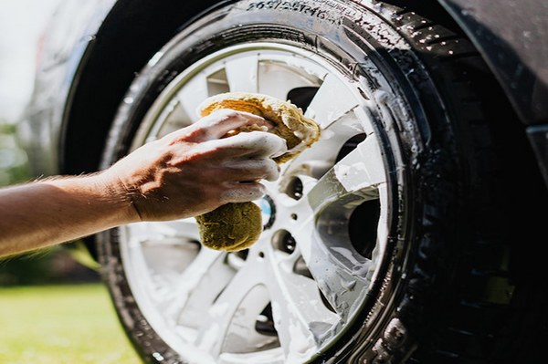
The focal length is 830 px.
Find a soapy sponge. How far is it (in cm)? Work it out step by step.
Position in the image: (248, 214)
Edges: (223, 249), (276, 99)
Span in pixels = √((276 - 223)² + (249 - 99)²) = 159 px
Real span ≈ 19.2 cm
Depth = focal length × real span / span in pixels = 830 × 19.2 / 159 = 100.2 cm
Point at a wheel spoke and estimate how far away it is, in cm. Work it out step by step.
Position in the image: (297, 308)
Edges: (275, 252), (311, 352)
Span in pixels = √((311 - 275)² + (352 - 252)²) = 106 px
Real span ≈ 14.2 cm
Depth = focal length × real span / span in pixels = 830 × 14.2 / 106 = 111.2 cm
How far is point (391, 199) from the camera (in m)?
0.932
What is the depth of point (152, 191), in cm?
92.9
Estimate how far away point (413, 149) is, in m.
0.910
